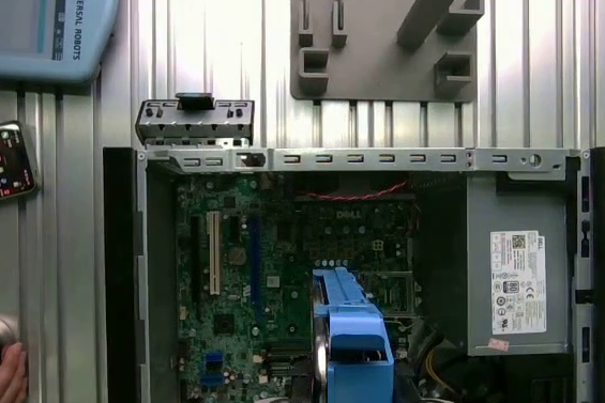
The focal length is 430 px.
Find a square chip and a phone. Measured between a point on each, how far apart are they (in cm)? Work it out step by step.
Square chip: at (225, 323), depth ≈ 44.3 cm
Phone: at (8, 174), depth ≈ 43.7 cm
Offset across the image ≈ 27.5 cm
Depth offset = 44.3 − 43.7 = 0.6 cm
Distance = √(offset across the image² + depth offset²) = √(27.5² + 0.6²) = 27.5 cm
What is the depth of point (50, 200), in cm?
45.1
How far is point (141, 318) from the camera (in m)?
0.29
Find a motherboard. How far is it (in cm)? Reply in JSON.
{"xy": [253, 238], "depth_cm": 44.3}
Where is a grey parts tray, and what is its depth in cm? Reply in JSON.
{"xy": [383, 29], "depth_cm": 46.4}
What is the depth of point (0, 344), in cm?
43.4
